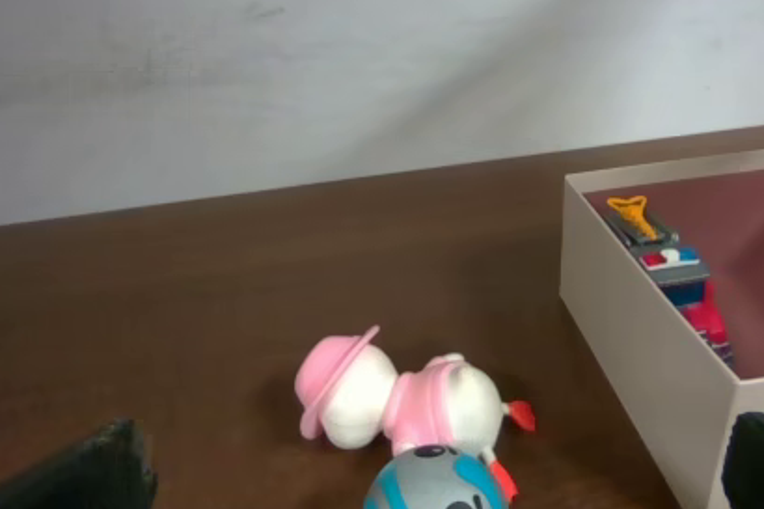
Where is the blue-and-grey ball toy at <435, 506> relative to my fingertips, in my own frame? left: 0 centimetres / down: 11 centimetres / forward: 8 centimetres
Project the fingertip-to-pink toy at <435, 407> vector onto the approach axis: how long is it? 15 centimetres
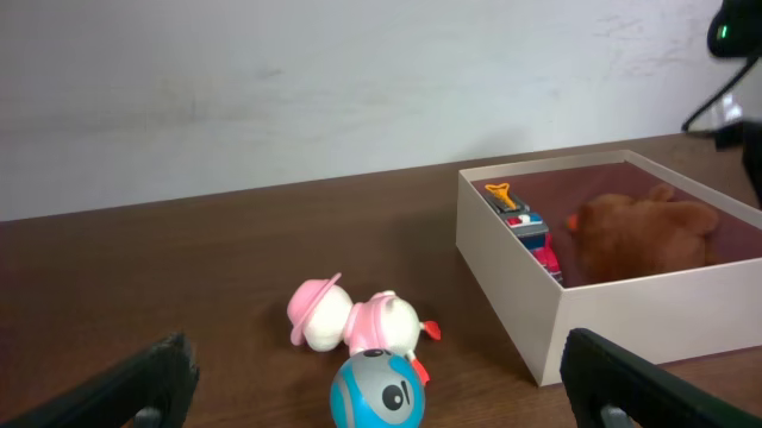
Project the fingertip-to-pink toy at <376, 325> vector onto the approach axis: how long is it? 15 centimetres
